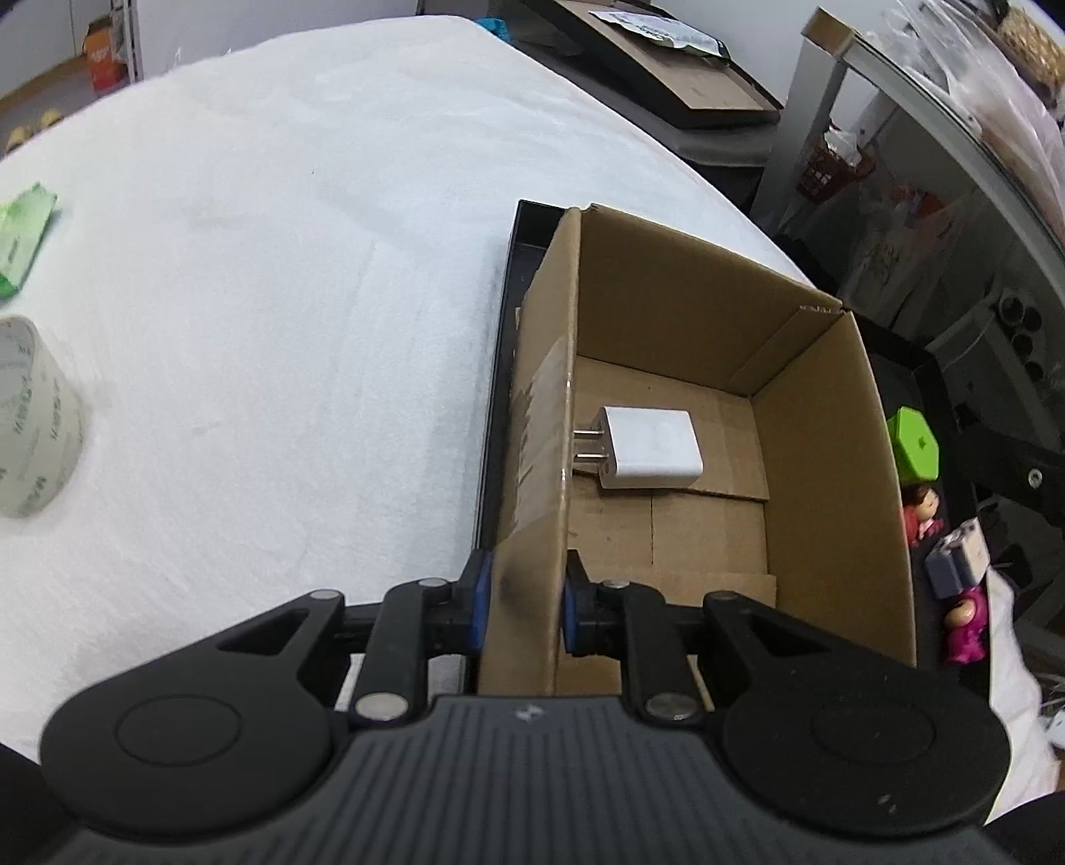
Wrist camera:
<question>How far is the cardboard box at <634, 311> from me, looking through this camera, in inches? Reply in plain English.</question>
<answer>Seen from the camera, the cardboard box at <634, 311> lies at a depth of 8.6 inches.</answer>
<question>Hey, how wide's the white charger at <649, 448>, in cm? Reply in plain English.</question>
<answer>The estimated width of the white charger at <649, 448> is 5.1 centimetres.</answer>
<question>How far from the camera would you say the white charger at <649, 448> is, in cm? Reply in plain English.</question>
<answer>Measured from the camera, the white charger at <649, 448> is 21.6 centimetres away.</answer>
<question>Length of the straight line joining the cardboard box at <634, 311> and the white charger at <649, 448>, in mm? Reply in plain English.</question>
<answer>The distance of the cardboard box at <634, 311> from the white charger at <649, 448> is about 64 millimetres.</answer>
